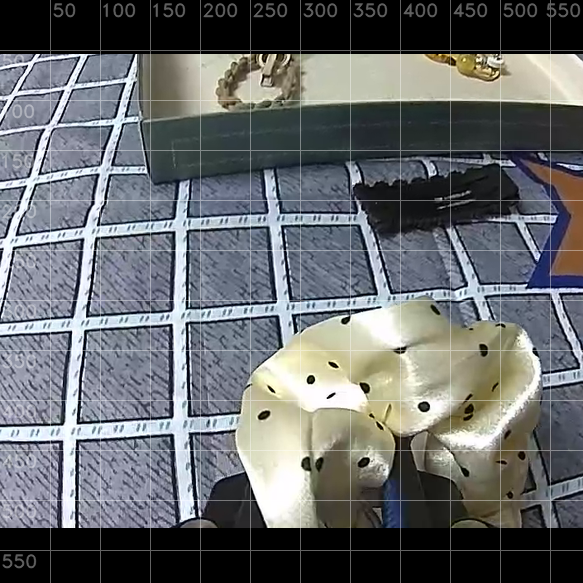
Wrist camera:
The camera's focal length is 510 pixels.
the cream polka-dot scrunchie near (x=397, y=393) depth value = 10 cm
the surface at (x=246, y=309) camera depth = 19 cm
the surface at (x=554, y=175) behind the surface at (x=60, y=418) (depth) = 9 cm
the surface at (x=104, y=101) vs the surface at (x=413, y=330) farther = The surface at (x=104, y=101)
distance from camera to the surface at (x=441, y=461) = 10 cm
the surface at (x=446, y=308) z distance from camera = 19 cm
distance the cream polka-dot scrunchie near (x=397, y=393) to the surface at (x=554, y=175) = 22 cm
